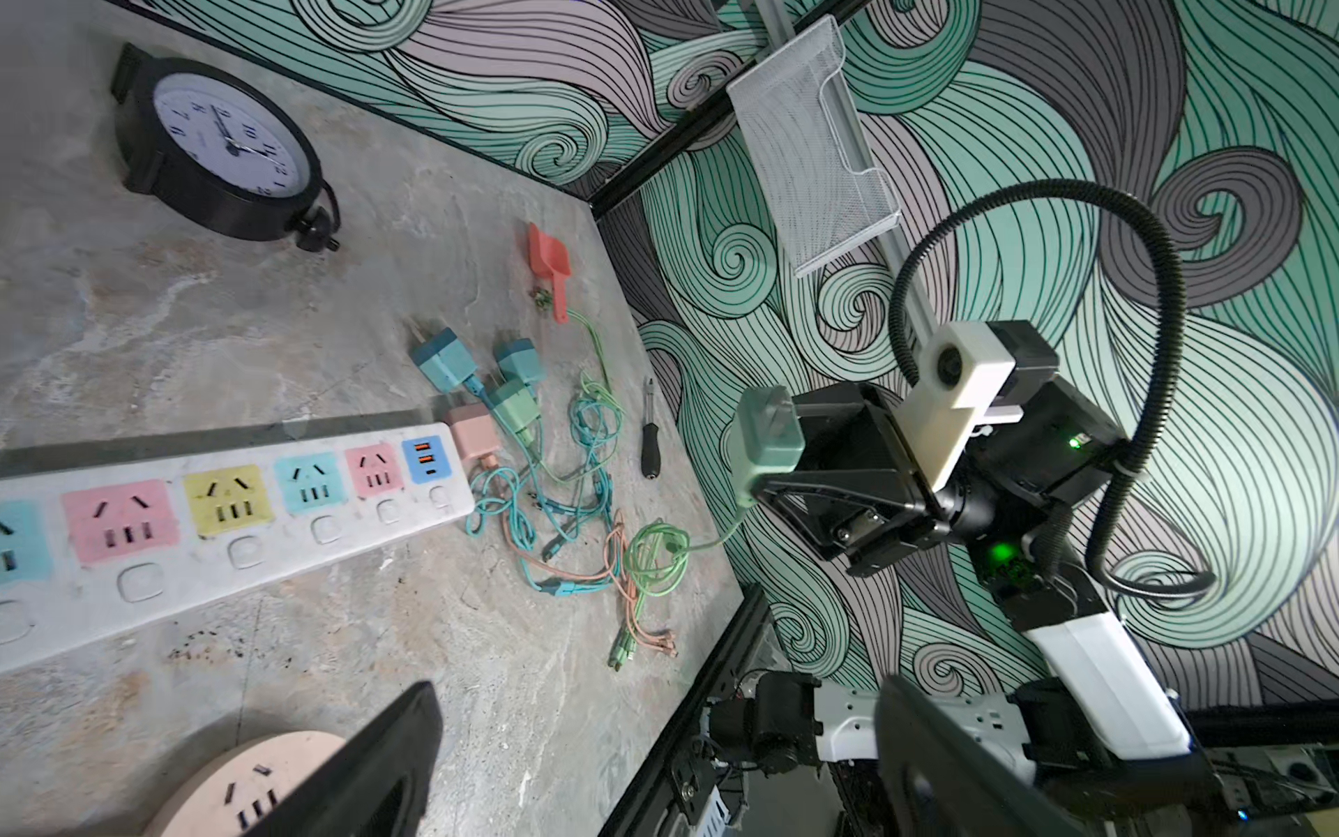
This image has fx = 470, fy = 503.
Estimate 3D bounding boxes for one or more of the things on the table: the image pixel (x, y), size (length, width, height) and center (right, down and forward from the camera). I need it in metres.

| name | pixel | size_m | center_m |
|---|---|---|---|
| black round clock | [195, 137] | [0.124, 0.100, 0.040] | [-0.317, -0.173, 0.345] |

